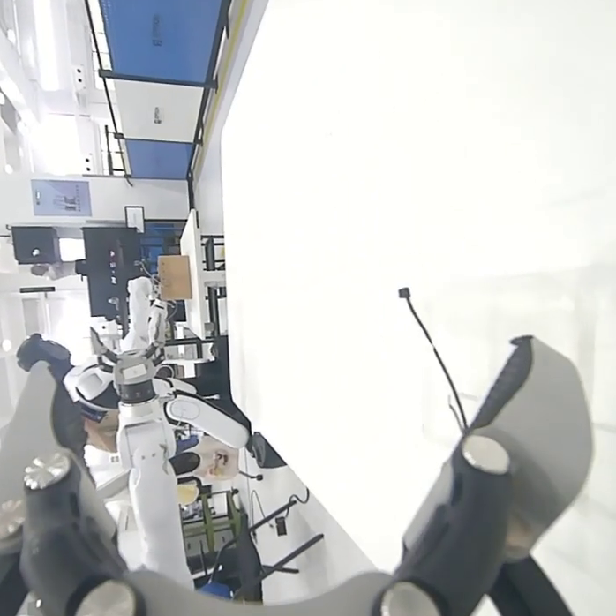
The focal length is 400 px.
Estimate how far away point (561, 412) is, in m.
0.082
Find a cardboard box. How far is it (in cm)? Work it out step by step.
Location: (174, 274)
Edges: (172, 256), (176, 300)
Apparent size = √((176 − 172)² + (300 − 256)²) = 44 px
Real size ≈ 23.3 cm
Depth = focal length × real size / apparent size = 400 × 23.3 / 44 = 211.8 cm
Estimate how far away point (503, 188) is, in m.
0.177
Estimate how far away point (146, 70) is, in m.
3.236
